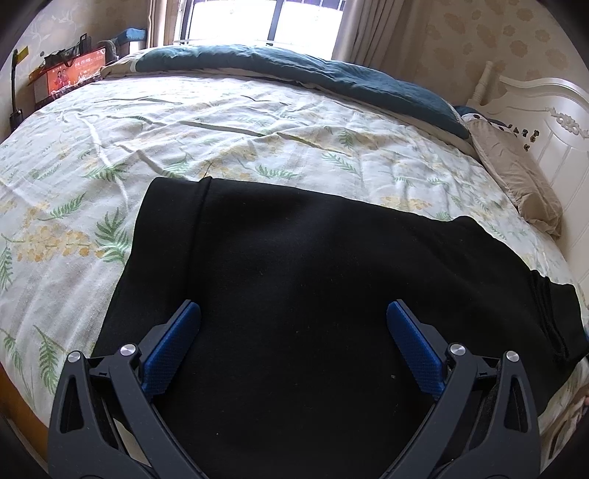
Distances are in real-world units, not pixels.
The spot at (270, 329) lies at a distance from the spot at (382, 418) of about 7.6 cm.
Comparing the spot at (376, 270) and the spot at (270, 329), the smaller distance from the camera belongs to the spot at (270, 329).
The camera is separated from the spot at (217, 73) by 59.7 cm.
